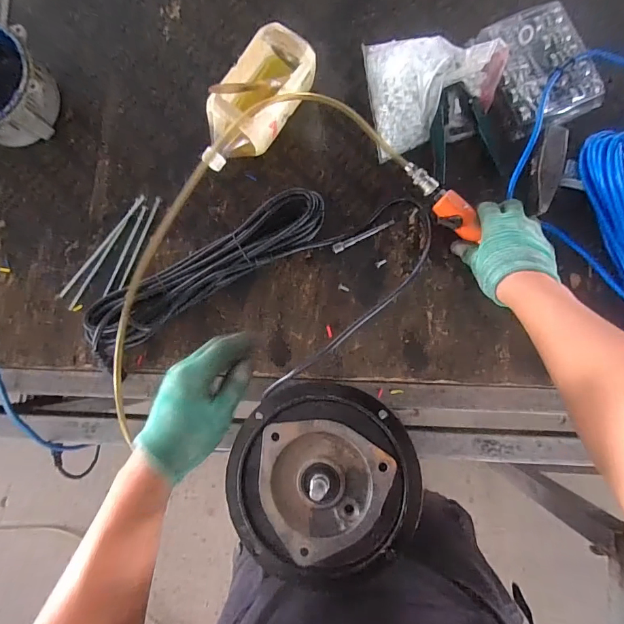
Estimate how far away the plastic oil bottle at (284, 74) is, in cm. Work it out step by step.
Endpoints: (305, 40), (210, 167)
True size: about 22.8 cm
Size in pixels = sqrt((305 - 210)^2 + (167 - 40)^2) = 159 px
Focal length: about 390 px
Distance = focal length * true size / size in pixels = 390 * 22.8 / 159 = 55.9 cm
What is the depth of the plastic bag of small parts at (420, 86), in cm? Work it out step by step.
Endpoints: (362, 55), (508, 55)
True size: about 21.0 cm
Size in pixels = 508 - 362 = 146 px
Distance = focal length * true size / size in pixels = 390 * 21.0 / 146 = 56.1 cm
